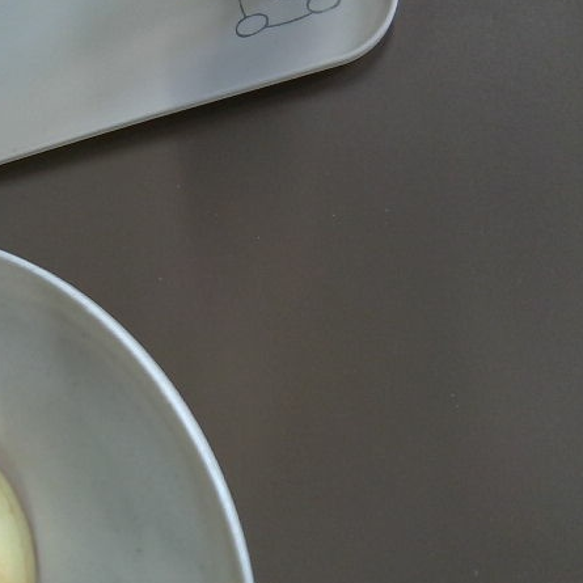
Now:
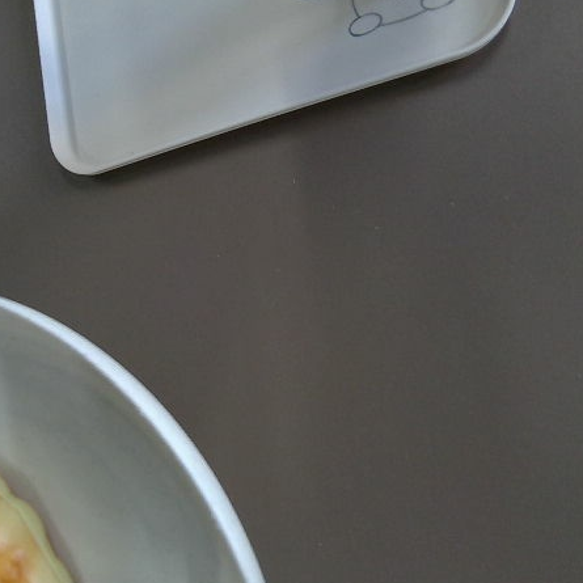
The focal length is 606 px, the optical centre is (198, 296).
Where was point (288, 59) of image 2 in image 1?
[174, 58]
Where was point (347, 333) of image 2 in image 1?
[228, 346]
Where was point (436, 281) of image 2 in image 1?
[316, 293]
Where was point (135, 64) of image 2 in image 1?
[19, 57]
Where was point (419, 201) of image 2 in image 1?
[301, 210]
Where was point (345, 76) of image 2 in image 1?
[230, 78]
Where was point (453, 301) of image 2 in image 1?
[332, 315]
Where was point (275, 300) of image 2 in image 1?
[156, 311]
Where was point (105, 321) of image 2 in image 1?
out of view
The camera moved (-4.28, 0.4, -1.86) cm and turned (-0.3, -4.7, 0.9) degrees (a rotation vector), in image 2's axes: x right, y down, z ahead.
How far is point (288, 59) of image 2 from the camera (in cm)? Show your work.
In image 1: (174, 58)
Lens distortion: small
Corrected for the turn = (174, 58) rotated by (0.3, 4.7, -0.9) degrees = (220, 54)
Shift in x = 220 - 288 = -68 px
Pixels from centre = 220 - 198 = 22 px
Depth = (focal length * move right - pixels from centre * move ahead) / shift = (606 * (-4.28) - 22 * (-1.86)) / (-68) = (-2593.68 - (-40.92)) / (-68) = -2552.76 / (-68) = 37.5 cm
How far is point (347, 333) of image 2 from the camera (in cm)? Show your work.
In image 1: (228, 346)
Lens distortion: small
Corrected for the turn = (228, 346) rotated by (0.3, 4.7, -0.9) degrees = (279, 342)
Shift in x = 279 - 347 = -68 px
Pixels from centre = 279 - 198 = 81 px
Depth = (focal length * move right - pixels from centre * move ahead) / shift = (606 * (-4.28) - 81 * (-1.86)) / (-68) = (-2593.68 - (-150.66)) / (-68) = -2443.02 / (-68) = 35.9 cm
